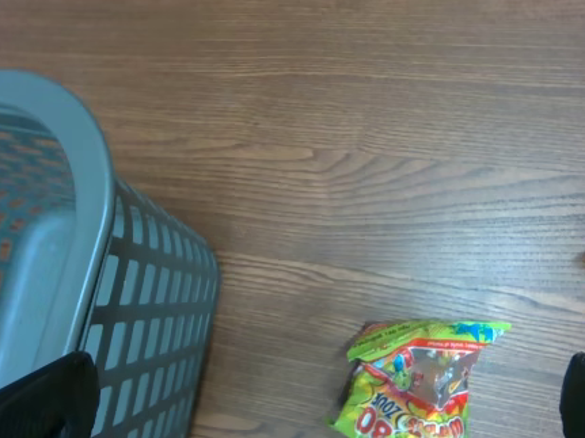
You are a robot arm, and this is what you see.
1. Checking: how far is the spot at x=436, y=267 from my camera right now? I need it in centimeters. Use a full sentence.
In camera coordinates, the spot at x=436, y=267 has a depth of 43.1cm.
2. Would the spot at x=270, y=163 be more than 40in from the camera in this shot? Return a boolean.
False
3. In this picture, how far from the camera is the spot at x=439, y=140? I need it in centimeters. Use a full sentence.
The spot at x=439, y=140 sits 45.4cm from the camera.
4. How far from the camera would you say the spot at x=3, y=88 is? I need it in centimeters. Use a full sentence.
Looking through the camera, the spot at x=3, y=88 is about 22.6cm away.
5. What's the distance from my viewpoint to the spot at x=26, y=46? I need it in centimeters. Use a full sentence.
From the viewpoint of this photo, the spot at x=26, y=46 is 59.6cm away.
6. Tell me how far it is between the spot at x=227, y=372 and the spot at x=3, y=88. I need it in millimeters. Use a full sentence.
The distance separating the spot at x=227, y=372 and the spot at x=3, y=88 is roughly 331mm.
